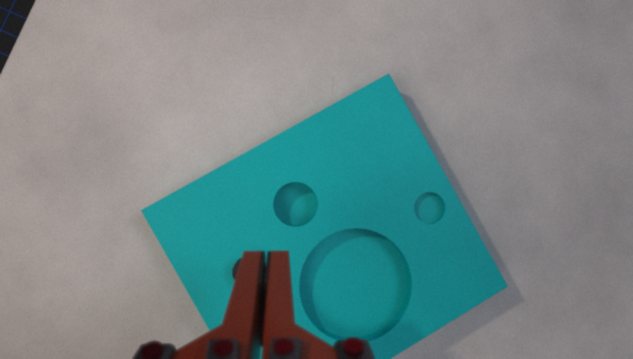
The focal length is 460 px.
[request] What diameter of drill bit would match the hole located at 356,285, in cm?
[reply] Approximately 5 centimeters.
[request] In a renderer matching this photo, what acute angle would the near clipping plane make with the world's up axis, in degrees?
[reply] Approximately 85 degrees.
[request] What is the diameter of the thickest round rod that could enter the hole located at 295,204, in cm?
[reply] Approximately 2 centimeters.
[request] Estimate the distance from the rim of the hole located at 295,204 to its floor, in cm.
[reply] Approximately 1 centimeter.
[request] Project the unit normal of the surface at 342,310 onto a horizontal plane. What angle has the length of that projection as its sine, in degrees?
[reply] Approximately 0 degrees.
